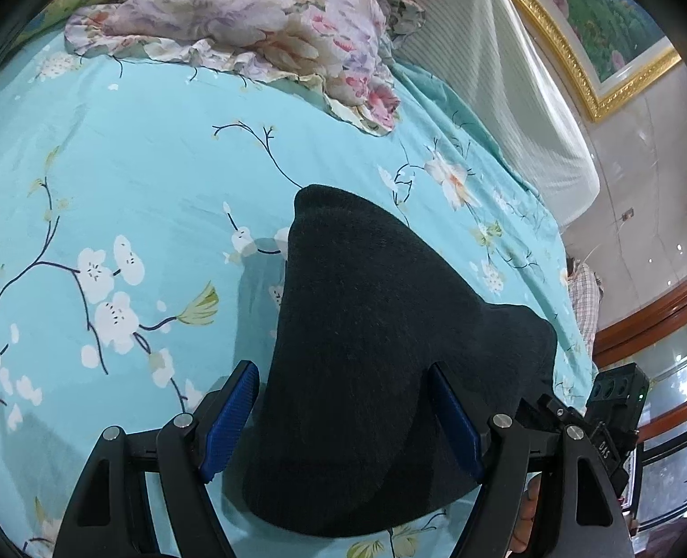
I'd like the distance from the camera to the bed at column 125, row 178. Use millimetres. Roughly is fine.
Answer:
121
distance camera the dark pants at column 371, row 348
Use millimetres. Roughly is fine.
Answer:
104
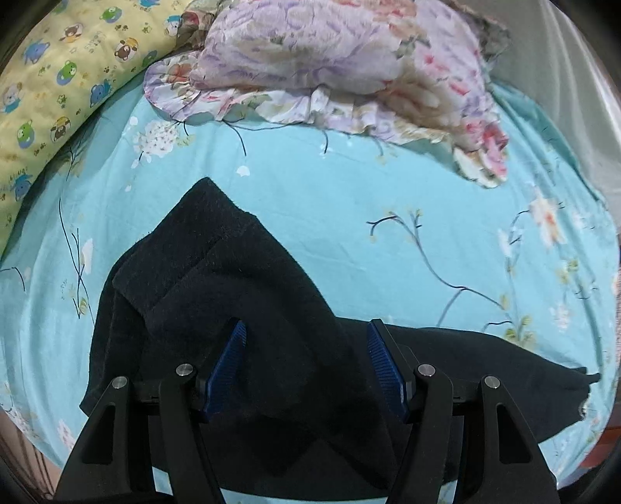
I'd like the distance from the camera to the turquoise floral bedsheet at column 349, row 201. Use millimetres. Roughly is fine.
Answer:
196
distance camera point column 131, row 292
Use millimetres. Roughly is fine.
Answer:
110
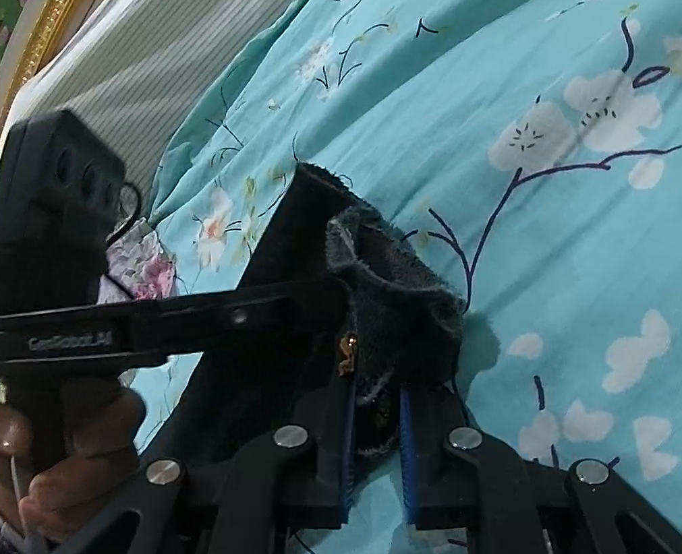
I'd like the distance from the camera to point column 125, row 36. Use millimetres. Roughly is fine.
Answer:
470
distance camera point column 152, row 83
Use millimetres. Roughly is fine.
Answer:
512
